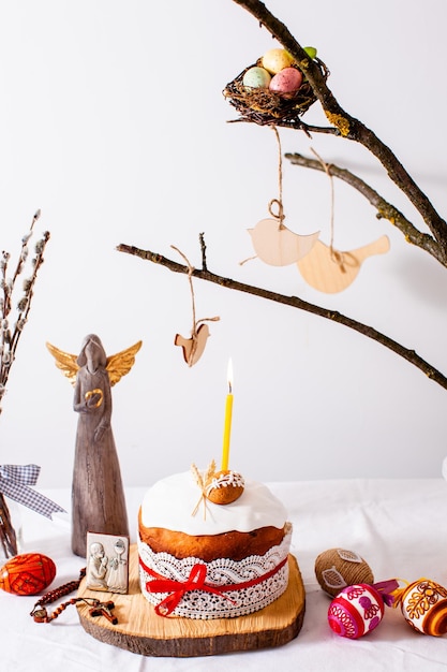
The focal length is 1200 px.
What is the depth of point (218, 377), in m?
1.512
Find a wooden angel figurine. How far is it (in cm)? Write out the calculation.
Location: (95, 441)
Edge pixels: (85, 555), (93, 334)
Size in pixels = √((93 - 85)² + (555 - 334)²) = 221 px
True size ≈ 23.7 cm
Depth = focal length × true size / size in pixels = 1200 × 23.7 / 221 = 128.7 cm
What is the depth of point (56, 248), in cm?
145.5
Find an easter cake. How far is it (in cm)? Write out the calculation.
Location: (212, 545)
Edge pixels: (138, 537), (287, 554)
Size in pixels = √((287 - 138)² + (554 - 537)²) = 150 px
True size ≈ 14.4 cm
Depth = focal length × true size / size in pixels = 1200 × 14.4 / 150 = 115.2 cm
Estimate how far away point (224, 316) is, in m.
1.487
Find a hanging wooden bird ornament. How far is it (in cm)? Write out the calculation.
Location: (336, 261)
Edge pixels: (328, 165), (330, 293)
Size in pixels = √((330 - 328)² + (293 - 165)²) = 128 px
True size ≈ 14.5 cm
Depth = focal length × true size / size in pixels = 1200 × 14.5 / 128 = 135.9 cm
